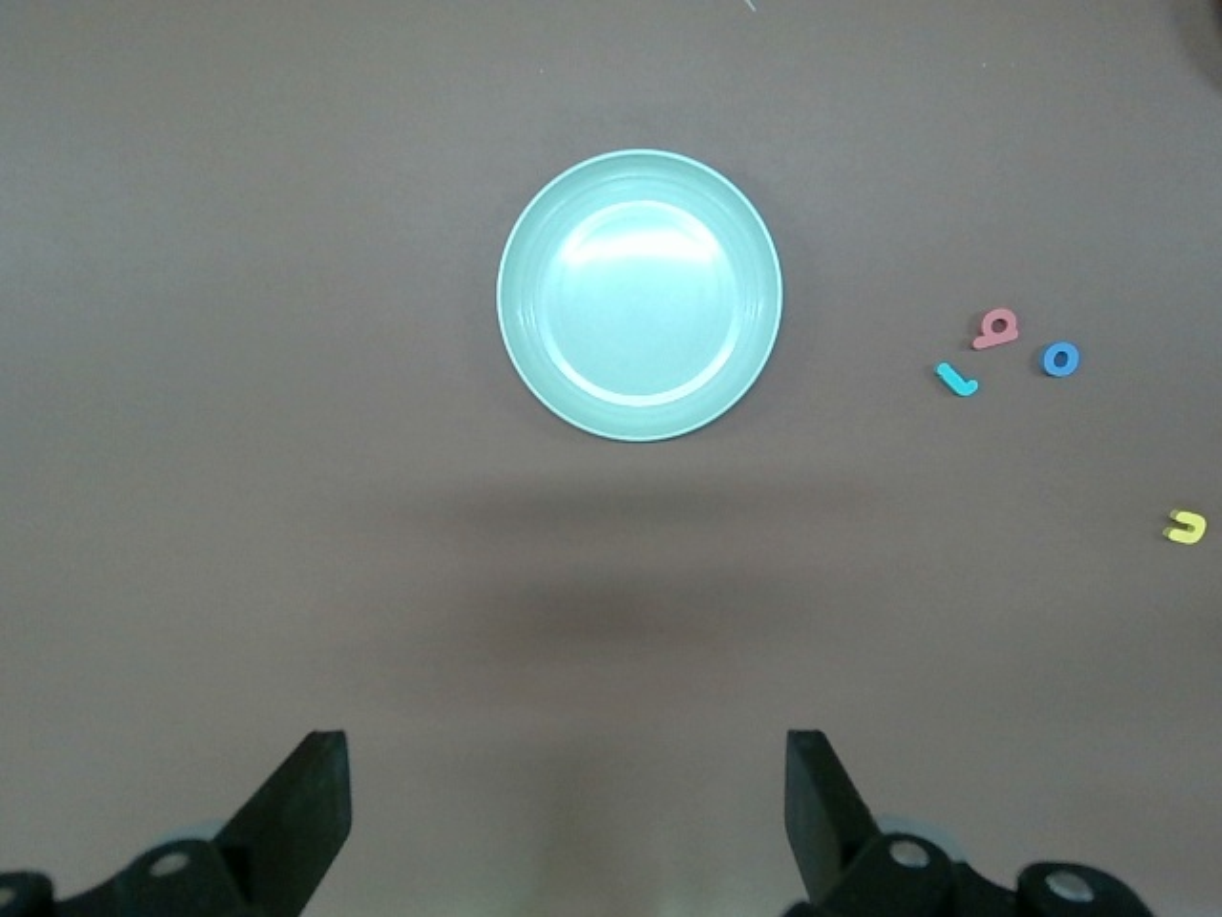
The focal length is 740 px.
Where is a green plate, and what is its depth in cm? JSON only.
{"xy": [638, 285], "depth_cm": 52.9}
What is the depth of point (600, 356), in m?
0.538
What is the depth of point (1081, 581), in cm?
56.7
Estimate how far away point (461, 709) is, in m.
0.601
